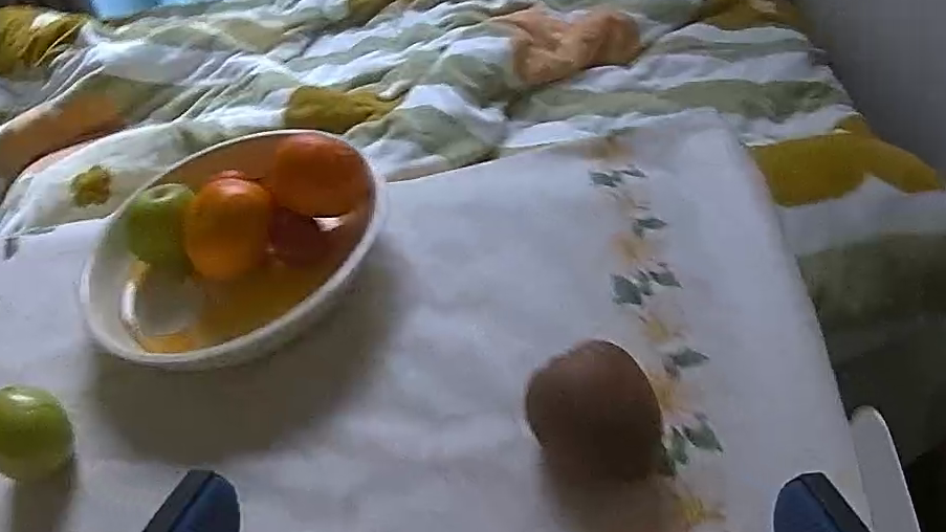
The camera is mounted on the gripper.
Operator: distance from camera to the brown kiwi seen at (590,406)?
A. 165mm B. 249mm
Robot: B
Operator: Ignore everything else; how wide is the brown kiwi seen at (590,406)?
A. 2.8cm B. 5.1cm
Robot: B
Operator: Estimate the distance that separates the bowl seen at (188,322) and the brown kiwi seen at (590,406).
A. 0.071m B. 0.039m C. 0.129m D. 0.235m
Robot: D
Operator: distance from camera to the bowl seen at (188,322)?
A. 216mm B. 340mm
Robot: B
